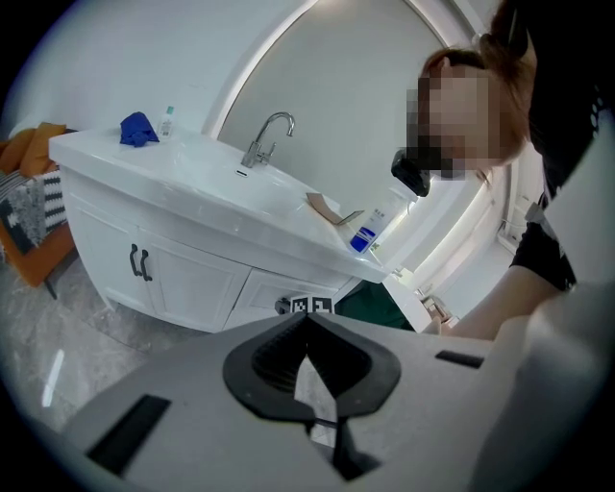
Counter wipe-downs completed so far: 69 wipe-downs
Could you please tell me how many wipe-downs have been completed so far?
69 wipe-downs
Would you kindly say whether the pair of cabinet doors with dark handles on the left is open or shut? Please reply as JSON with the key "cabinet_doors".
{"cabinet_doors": "shut"}
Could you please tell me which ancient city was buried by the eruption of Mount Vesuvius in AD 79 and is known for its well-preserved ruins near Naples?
Pompeii was buried by the eruption of Mount Vesuvius in AD 79.
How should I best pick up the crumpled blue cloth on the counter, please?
Pinch a raised fold of the cloth gently and lift it straight up.
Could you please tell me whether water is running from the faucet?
No, it isn't.
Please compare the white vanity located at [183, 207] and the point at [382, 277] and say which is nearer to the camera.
white vanity located at [183, 207]
